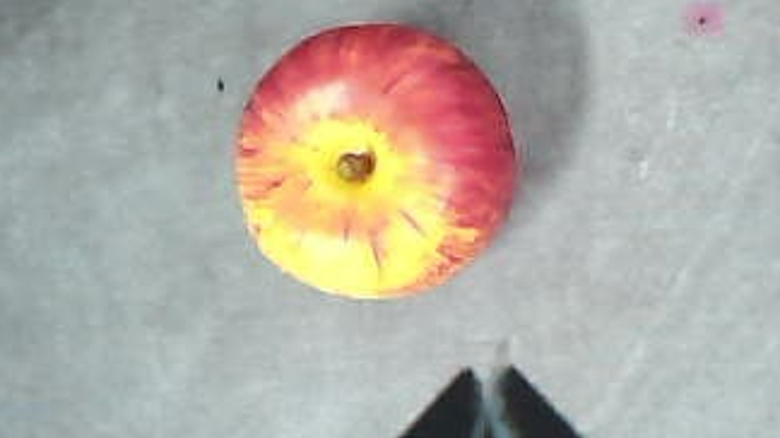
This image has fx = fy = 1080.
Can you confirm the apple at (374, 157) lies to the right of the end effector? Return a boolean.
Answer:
False
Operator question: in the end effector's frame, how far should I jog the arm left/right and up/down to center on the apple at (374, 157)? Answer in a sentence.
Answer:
To line the gripper up with the apple at (374, 157) in its own frame, it should move 30 mm to the left and 20 mm down.
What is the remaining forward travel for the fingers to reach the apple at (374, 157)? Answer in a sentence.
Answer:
The apple at (374, 157) lies ahead of the gripper tips, along the gripper axis, by 144 mm.
